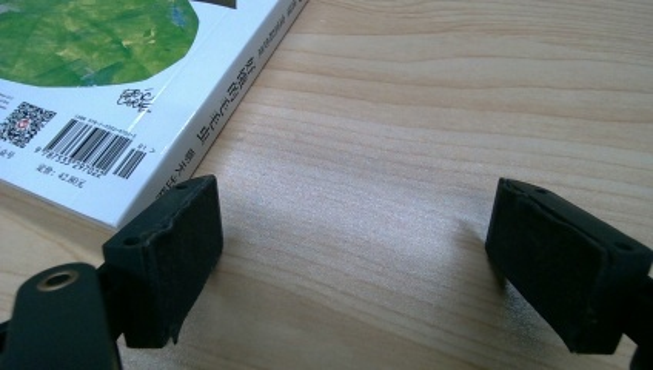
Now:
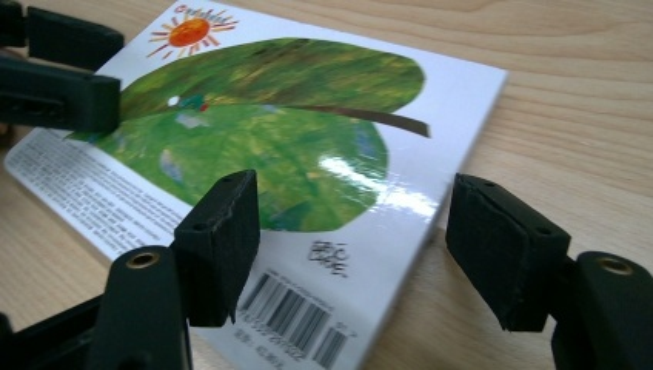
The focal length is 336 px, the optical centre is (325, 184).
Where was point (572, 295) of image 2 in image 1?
on the gripper
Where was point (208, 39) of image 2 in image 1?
out of view
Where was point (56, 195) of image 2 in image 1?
out of view
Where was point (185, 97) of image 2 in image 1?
out of view
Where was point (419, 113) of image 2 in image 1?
out of view
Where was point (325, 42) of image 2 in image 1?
out of view
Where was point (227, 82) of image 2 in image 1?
out of view
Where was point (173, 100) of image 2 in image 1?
out of view
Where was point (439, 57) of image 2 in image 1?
out of view
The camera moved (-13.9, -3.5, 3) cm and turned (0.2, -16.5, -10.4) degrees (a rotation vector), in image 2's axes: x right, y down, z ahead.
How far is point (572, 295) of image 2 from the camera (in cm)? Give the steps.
Same point in image 1: it moves with the camera, so can't triangulate
Depth ≈ 6.1 cm
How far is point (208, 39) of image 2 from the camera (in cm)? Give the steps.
Same point in image 1: out of view, so can't triangulate
Depth ≈ 16.8 cm
